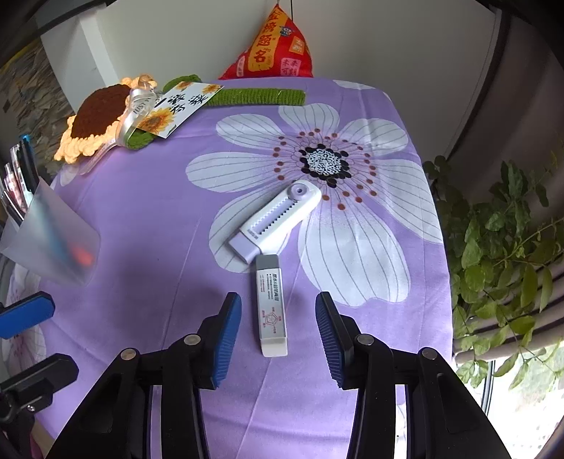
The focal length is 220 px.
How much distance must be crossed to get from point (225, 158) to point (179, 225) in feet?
0.275

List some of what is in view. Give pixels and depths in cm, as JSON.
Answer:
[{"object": "white eraser", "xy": [271, 304], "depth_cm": 12.9}, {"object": "lilac-and-white retractable cutter", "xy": [276, 221], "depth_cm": 15.4}]

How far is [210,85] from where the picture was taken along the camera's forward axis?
246 mm

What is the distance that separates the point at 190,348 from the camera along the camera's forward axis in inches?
2.74

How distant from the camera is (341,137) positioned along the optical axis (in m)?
0.220

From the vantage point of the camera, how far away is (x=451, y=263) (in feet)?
1.126

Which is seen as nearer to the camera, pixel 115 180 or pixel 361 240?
pixel 361 240

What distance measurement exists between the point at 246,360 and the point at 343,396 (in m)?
0.065

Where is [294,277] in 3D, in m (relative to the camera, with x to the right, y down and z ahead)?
(0.008, 0.032, 0.148)

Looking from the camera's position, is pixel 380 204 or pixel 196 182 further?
pixel 196 182

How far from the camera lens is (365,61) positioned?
404mm

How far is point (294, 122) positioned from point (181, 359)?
0.248 metres

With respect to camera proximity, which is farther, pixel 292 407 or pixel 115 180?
pixel 115 180

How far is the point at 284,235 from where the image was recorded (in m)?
0.157

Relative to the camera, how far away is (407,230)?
6.36 inches

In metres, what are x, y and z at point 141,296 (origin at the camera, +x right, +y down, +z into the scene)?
(-0.110, 0.051, 0.142)

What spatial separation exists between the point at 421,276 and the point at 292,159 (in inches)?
6.00

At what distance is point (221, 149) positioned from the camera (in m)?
0.218
